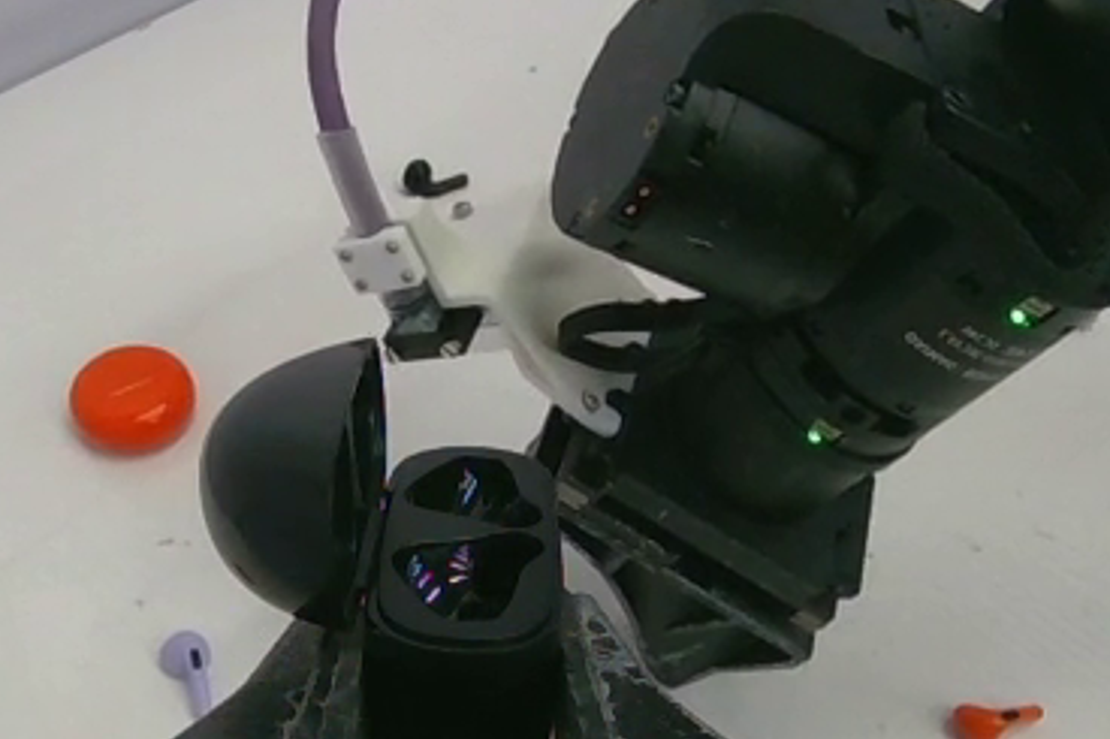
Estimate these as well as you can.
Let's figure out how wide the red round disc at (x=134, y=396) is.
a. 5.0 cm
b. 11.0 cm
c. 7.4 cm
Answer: a.
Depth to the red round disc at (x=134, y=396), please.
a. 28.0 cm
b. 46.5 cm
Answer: b.
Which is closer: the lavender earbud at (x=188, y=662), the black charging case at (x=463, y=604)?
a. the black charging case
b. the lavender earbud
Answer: a.
